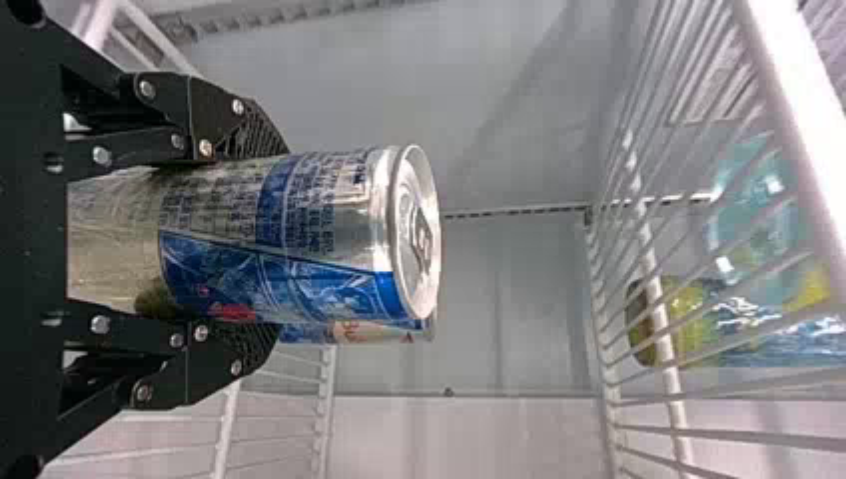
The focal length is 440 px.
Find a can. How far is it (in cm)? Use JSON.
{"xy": [290, 240], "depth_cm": 11.9}
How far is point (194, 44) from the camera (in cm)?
26.2
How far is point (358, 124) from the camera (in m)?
0.338
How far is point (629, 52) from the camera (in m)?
0.267
